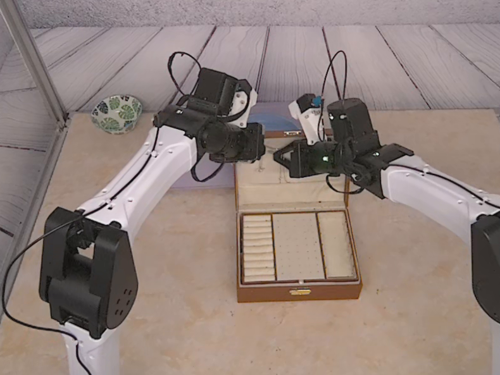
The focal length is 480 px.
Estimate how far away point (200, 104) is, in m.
0.720
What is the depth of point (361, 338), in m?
0.871
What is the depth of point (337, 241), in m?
0.946
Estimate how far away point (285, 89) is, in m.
1.215
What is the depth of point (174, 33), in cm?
109.5
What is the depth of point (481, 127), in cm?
120.8
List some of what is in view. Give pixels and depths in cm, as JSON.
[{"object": "green leaf pattern bowl", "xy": [116, 113], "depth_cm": 121.8}]
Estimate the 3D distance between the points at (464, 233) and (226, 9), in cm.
70.1
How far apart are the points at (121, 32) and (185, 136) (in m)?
0.568
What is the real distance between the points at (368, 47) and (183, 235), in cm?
60.1
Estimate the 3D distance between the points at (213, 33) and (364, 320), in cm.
68.8
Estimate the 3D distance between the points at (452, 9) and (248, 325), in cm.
79.1
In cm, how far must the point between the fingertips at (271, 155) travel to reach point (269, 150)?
1.2
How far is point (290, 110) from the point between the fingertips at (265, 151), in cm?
9.5
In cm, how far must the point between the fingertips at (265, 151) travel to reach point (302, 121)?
9.9
